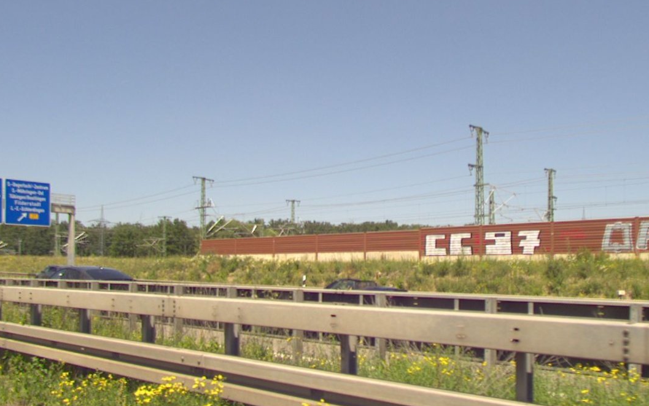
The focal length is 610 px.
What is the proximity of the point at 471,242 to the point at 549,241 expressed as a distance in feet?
17.8

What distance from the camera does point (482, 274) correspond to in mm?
37760

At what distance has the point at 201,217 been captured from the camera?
7960 centimetres

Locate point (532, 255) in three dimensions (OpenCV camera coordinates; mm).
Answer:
(13354, 3240, 38634)

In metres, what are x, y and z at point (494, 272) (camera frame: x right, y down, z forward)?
(10.57, 4.17, 37.40)

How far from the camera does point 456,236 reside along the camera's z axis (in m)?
42.6

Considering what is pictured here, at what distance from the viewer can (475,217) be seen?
52110mm

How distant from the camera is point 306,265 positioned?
4922cm

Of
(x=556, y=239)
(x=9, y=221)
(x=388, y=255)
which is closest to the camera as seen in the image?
(x=556, y=239)

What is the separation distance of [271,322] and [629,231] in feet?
83.6

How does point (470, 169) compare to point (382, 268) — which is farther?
point (470, 169)

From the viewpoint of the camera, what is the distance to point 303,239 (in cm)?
5207

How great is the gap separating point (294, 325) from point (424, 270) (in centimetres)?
2500

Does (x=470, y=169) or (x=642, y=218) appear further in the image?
(x=470, y=169)

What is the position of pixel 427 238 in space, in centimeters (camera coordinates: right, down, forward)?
(751, 252, 4418)

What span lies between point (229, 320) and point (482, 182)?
37.5 meters

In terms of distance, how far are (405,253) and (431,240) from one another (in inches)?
90.2

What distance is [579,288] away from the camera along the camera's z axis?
32057mm

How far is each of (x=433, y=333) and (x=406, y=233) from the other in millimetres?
30550

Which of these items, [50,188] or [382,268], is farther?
[50,188]

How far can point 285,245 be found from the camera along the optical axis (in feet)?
175

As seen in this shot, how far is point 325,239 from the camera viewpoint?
5064cm

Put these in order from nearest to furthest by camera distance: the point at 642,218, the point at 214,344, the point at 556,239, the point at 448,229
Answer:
the point at 214,344 → the point at 642,218 → the point at 556,239 → the point at 448,229
